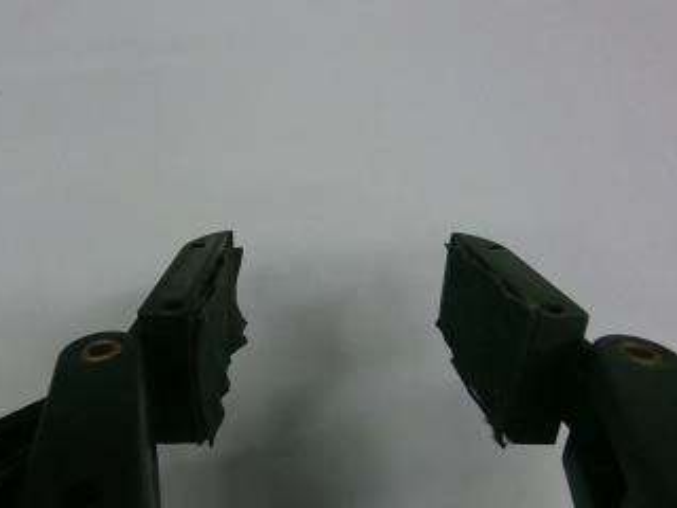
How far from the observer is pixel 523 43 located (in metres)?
0.23

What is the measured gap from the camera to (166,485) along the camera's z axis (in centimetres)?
11.4

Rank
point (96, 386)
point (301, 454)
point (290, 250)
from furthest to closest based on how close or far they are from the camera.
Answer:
point (290, 250), point (301, 454), point (96, 386)

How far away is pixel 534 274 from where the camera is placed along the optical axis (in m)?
0.09

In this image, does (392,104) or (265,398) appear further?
(392,104)

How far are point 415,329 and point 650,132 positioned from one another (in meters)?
0.14

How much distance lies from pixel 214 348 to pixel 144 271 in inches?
2.95

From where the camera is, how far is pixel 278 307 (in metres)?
0.14

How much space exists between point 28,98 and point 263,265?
12.7 centimetres

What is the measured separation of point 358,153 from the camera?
0.18 metres

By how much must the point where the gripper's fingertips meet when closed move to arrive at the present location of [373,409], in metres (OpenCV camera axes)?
(0.010, 0.036, 0.016)

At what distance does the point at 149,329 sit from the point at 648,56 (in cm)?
25.8

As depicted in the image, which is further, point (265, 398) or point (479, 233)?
point (479, 233)

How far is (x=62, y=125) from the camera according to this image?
173mm

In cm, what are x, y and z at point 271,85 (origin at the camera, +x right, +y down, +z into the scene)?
(-2.9, -7.2, 19.5)

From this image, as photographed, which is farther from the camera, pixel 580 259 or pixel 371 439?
pixel 580 259

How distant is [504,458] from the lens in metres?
0.13

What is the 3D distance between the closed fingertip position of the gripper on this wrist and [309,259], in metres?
0.04

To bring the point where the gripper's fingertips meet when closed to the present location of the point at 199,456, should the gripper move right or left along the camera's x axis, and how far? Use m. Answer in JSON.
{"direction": "left", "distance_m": 0.036}

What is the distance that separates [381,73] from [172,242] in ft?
0.39

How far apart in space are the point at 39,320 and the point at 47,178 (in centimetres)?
5.7

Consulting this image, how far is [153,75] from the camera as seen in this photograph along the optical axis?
191 millimetres

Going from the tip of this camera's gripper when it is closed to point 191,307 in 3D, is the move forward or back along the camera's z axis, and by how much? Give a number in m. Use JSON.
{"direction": "back", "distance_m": 0.042}

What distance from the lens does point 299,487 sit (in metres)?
0.12

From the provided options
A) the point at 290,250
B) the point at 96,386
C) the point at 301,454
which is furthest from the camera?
the point at 290,250

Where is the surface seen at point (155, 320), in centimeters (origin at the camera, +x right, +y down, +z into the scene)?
(-2.9, 1.0, 7.0)

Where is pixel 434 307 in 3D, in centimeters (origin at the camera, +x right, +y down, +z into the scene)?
(3.0, 1.7, 14.9)
